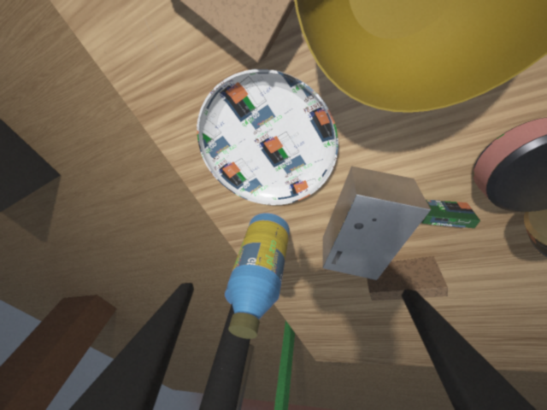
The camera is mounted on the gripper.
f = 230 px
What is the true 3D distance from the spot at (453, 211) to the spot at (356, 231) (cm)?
11.1
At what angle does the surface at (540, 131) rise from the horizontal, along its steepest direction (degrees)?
90
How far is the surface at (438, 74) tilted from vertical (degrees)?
20
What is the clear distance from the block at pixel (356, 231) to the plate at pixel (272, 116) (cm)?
2.2
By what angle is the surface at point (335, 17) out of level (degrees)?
51
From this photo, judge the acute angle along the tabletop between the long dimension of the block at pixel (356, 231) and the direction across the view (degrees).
83
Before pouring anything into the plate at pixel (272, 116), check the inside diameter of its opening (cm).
14.8
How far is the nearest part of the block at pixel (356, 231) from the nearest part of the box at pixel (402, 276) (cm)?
3.7
